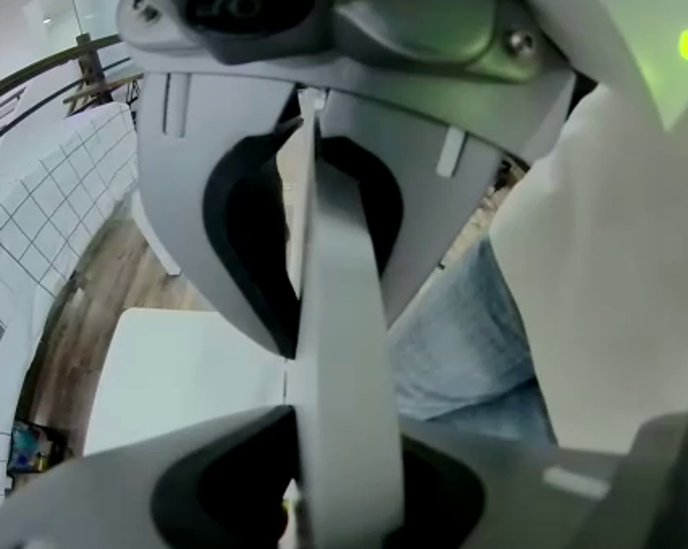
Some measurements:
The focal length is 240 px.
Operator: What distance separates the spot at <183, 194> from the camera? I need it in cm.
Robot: around 6.7 centimetres
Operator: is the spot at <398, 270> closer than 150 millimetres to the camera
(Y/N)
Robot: Y
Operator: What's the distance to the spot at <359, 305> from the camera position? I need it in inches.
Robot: around 2.4 inches
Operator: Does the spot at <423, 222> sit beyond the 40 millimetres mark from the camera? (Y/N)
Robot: Y
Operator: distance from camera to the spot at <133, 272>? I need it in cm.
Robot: around 91.7 centimetres
